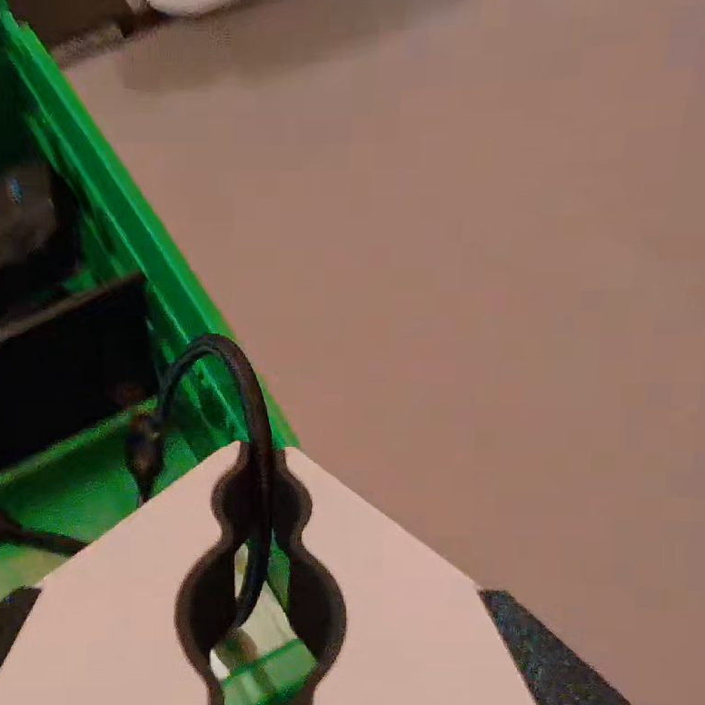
The point at <6, 437> and the grey table at pixel <621, 319> differ in depth, and the closer of them is the point at <6, 437>.
Of the pair the point at <311, 680> and the point at <463, 413>, the one farther out is the point at <463, 413>.
The point at <594, 332> has a depth from the camera of 0.365 meters.
The distance from the grey table at pixel <621, 319> to the point at <594, 332> is 0.015 meters.
The distance of the point at <463, 413> from the point at <6, 437> is about 0.197 meters.
The straight-line distance between the point at <11, 456> and the point at <628, 659> is 0.265 meters.
